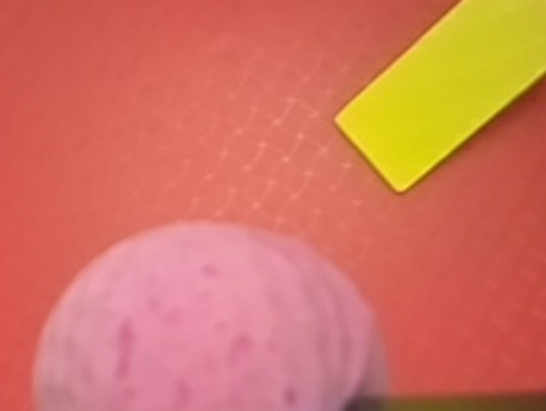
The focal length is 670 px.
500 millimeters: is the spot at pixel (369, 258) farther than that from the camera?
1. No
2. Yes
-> 1.
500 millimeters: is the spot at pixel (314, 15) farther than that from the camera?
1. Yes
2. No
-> 2.
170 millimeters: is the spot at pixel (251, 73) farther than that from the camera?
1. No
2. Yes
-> 2.
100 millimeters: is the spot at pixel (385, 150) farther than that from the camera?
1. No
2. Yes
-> 2.
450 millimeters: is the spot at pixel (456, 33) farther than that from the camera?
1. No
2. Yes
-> 1.
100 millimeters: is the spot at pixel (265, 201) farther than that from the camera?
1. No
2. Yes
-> 2.
